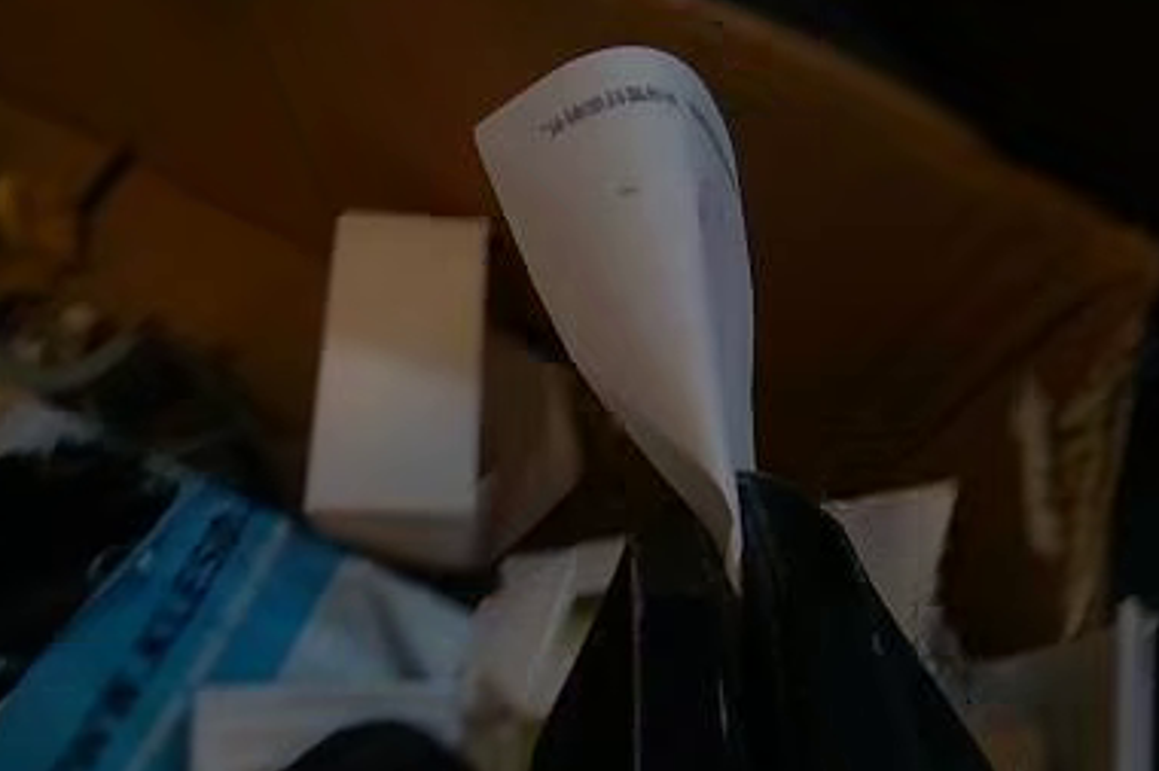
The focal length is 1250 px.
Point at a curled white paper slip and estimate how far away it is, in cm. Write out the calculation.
Location: (608, 163)
Edge pixels: (571, 65), (739, 467)
Size in the image = √((739 − 571)² + (467 − 65)²) = 436 px
True size ≈ 3.6 cm
Distance = focal length × true size / size in the image = 1250 × 3.6 / 436 = 10.3 cm
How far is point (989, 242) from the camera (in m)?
0.28
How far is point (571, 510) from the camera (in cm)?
38.1
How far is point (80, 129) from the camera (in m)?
0.42
